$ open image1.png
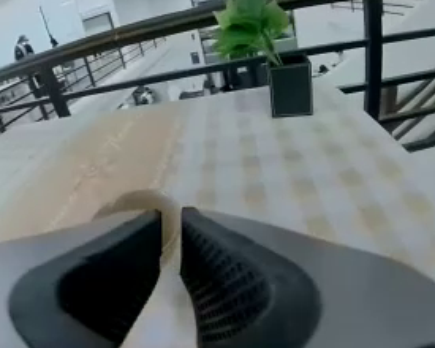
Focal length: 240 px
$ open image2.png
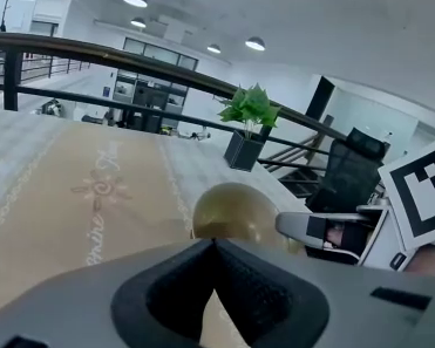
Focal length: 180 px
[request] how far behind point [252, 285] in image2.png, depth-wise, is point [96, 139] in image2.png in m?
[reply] 0.367
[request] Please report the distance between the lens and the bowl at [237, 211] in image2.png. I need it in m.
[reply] 0.218
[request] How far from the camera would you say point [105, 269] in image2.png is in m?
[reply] 0.067
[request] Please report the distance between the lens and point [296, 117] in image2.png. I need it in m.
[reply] 1.120
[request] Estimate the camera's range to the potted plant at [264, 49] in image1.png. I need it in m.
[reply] 0.411
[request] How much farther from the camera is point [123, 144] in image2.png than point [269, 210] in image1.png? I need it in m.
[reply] 0.138
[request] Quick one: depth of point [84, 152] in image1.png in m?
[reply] 0.533
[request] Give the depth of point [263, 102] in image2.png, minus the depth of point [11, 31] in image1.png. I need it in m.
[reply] -2.685
